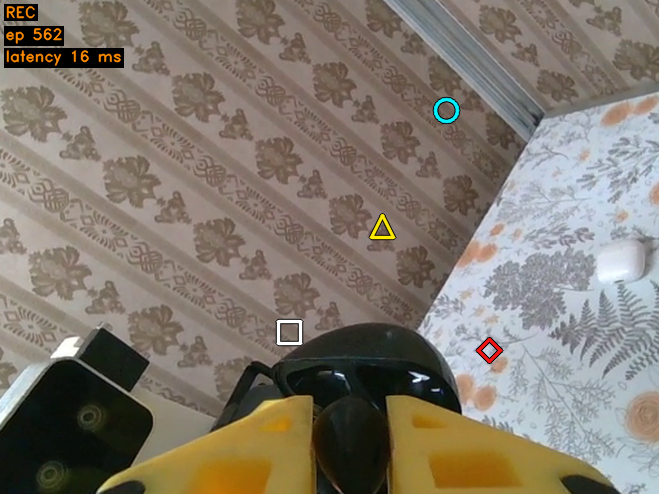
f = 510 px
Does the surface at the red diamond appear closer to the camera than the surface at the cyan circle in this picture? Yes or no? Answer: Yes
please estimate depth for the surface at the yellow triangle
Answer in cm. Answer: Maybe 77.6 cm.
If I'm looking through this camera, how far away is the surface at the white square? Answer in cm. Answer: Maybe 73.5 cm.
